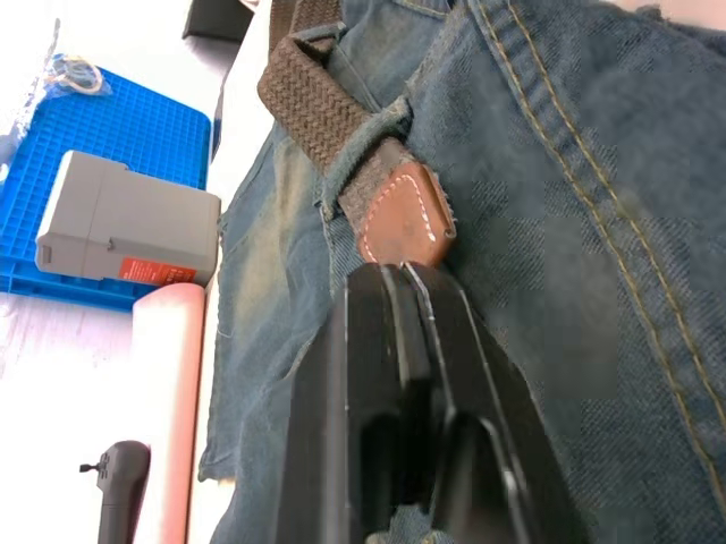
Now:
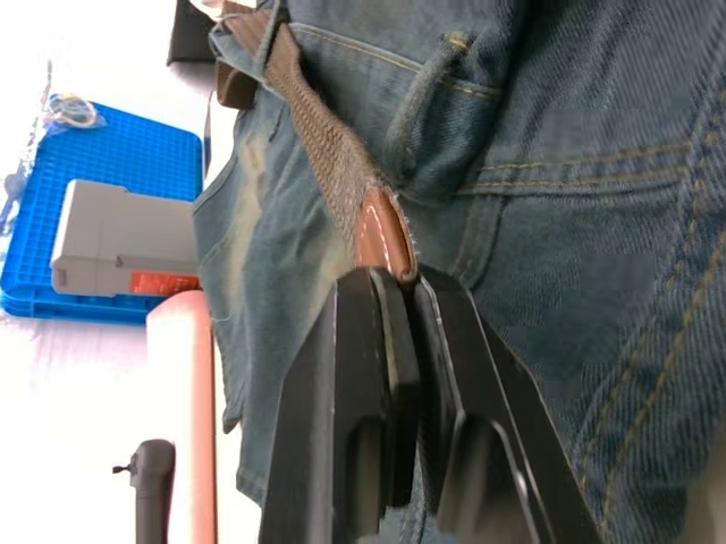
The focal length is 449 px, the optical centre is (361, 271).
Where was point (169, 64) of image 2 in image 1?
[185, 37]
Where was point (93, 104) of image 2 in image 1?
[100, 70]
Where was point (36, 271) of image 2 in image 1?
[19, 243]
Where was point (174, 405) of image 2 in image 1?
[154, 406]
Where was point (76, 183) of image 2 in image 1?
[73, 153]
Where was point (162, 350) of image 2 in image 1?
[148, 345]
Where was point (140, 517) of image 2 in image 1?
[104, 526]
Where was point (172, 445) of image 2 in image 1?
[148, 449]
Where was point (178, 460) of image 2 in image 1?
[153, 466]
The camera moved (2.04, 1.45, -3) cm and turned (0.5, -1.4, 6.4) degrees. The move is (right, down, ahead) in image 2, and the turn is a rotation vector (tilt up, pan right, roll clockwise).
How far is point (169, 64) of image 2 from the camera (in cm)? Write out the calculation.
In image 1: (185, 37)
Lens distortion: small
Without the rotation = (185, 37) rotated by (-0.5, 1.4, -6.4) degrees = (174, 64)
Disparity in x = 174 − 169 = 5 px, too small to triangulate
Depth ≈ 88.6 cm
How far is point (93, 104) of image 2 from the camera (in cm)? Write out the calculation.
In image 1: (100, 70)
Lens distortion: small
Without the rotation = (100, 70) rotated by (-0.5, 1.4, -6.4) degrees = (95, 107)
Disparity in y = 107 − 104 = 3 px, too small to triangulate
Depth ≈ 66.7 cm
